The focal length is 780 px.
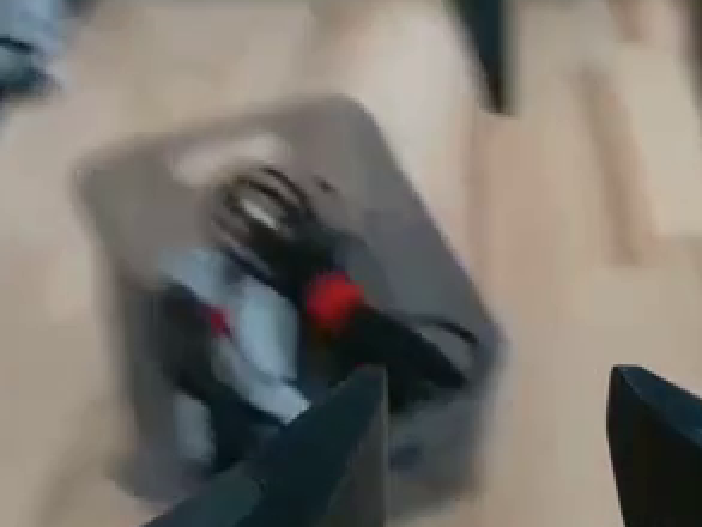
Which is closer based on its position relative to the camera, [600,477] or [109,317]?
[600,477]

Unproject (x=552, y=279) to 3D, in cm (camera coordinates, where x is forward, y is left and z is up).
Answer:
(40.0, -10.6, -0.8)

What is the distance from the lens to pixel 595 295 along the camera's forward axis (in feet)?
1.27

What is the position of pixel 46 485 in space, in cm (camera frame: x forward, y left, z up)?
(34.8, 12.9, -9.5)

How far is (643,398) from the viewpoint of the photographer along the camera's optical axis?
0.294ft

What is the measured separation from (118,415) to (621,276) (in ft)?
0.84

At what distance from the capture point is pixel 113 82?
580 mm

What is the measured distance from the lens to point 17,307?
426 millimetres

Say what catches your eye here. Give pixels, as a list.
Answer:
- red band (334, 300)

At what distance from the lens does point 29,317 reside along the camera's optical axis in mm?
421

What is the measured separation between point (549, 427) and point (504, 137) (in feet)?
0.71

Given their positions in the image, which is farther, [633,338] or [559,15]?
[559,15]

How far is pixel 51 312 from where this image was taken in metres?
0.42

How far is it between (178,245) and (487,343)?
18.8cm

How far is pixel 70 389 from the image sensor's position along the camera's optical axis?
0.38 metres

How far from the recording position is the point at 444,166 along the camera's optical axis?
47.4cm

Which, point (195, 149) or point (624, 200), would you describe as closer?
point (195, 149)

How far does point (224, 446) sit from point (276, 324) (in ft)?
0.18
